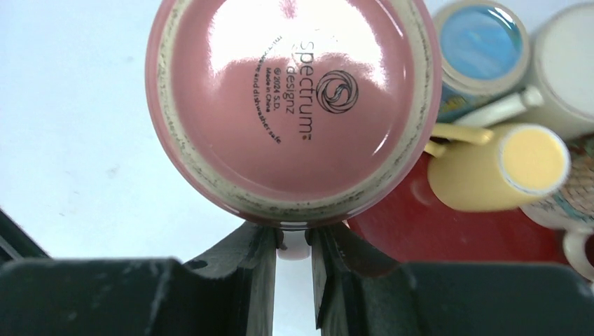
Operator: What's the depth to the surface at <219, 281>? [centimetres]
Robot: 4.7 cm
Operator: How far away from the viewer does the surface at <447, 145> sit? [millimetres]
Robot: 304 mm
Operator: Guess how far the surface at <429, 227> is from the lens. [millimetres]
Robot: 326 mm
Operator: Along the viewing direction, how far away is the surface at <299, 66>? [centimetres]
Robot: 9.1 cm
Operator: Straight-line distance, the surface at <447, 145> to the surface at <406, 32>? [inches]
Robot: 9.7 in
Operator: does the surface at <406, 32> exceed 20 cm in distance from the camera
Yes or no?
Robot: no
